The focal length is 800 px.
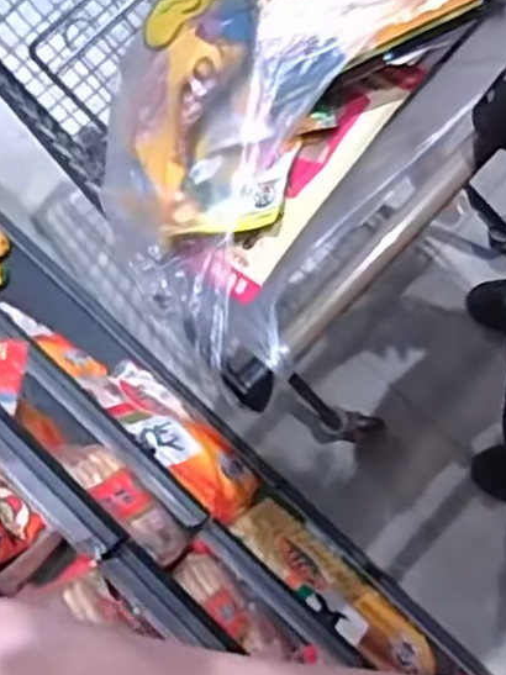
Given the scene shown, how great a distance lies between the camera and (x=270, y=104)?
0.643 m

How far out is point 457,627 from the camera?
146.0 cm

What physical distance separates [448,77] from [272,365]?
301 mm

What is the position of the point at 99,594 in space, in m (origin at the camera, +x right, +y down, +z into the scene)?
(-0.113, 0.196, 0.654)

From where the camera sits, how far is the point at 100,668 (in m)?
0.318

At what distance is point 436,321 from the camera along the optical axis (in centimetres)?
152.4

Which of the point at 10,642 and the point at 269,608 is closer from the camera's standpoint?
the point at 10,642

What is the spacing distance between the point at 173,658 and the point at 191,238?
383 millimetres

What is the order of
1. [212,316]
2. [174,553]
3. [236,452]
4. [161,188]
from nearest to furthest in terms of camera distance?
[212,316]
[161,188]
[174,553]
[236,452]

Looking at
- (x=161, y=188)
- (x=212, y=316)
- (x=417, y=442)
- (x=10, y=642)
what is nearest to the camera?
(x=10, y=642)

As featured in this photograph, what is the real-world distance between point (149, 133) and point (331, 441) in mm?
905

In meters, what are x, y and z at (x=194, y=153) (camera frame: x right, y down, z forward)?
(-0.048, -0.160, 0.701)

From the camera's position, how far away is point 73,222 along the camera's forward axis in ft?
5.445

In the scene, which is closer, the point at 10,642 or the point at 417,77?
the point at 10,642

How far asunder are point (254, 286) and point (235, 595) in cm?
42.5

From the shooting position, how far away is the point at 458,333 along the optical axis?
153.5 cm

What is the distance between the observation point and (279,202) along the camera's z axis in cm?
65.9

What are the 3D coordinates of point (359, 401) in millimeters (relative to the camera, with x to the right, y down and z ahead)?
(205, 119, 1497)

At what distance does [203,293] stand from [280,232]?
84 millimetres

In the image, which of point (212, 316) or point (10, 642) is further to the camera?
point (212, 316)

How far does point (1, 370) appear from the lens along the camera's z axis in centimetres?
80.4

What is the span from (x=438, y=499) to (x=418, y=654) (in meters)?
0.304

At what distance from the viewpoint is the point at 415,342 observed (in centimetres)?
151.8
